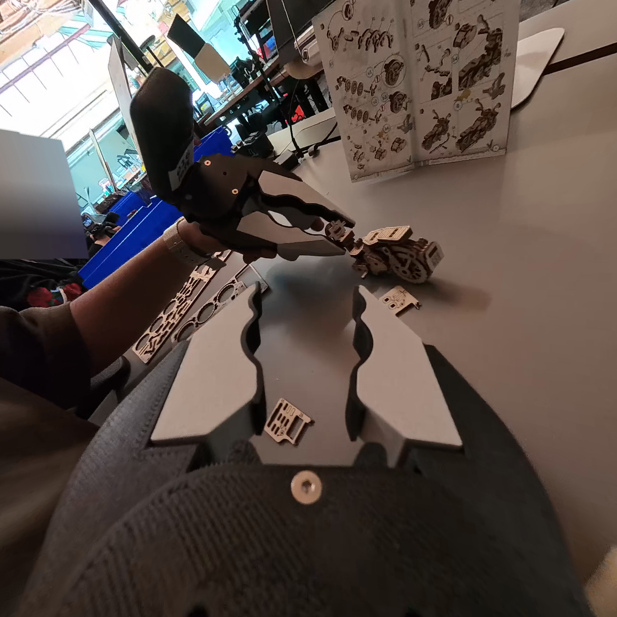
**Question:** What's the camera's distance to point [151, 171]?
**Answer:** About 209 mm

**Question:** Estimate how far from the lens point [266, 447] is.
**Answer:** About 205 mm

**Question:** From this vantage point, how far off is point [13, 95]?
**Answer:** About 4043 mm

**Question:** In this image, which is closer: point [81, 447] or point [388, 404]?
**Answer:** Point [388, 404]

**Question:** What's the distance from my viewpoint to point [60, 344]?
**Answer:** About 289 mm

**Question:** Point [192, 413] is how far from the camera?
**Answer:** About 67 mm

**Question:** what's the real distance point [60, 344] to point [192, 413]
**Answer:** About 332 mm

